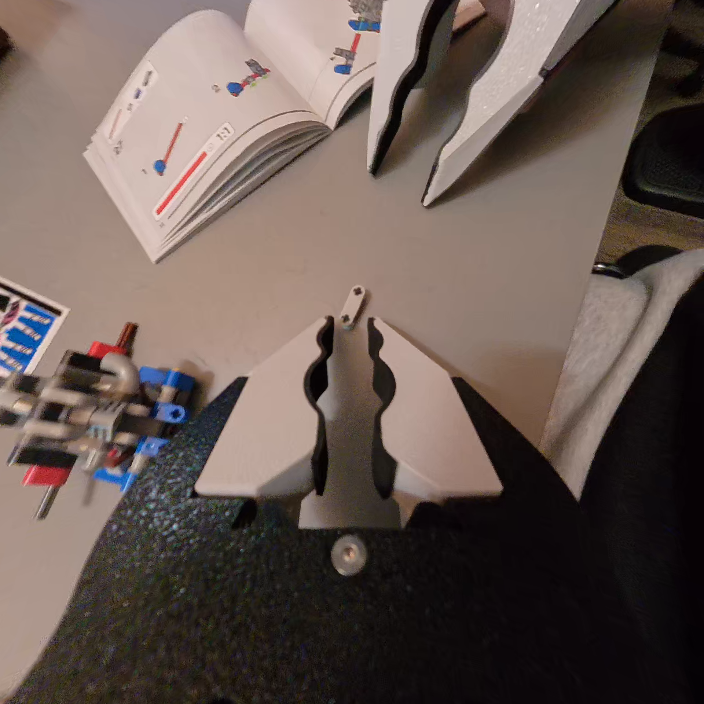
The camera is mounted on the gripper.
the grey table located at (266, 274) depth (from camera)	0.171 m
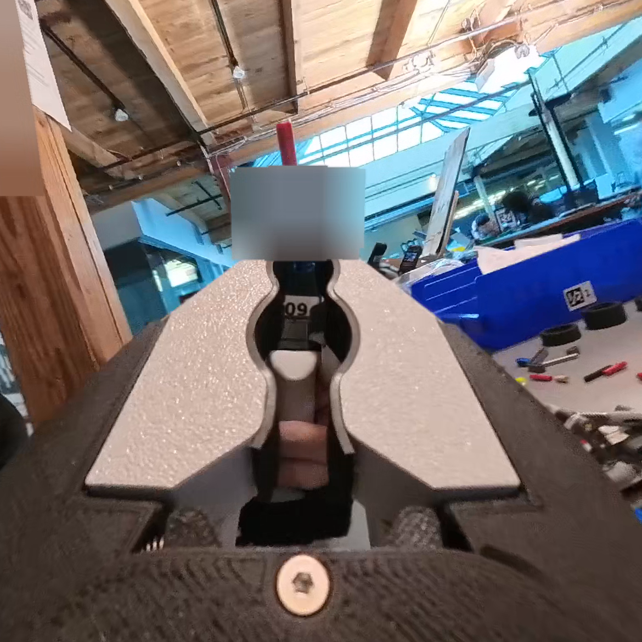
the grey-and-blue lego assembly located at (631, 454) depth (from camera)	0.229 m
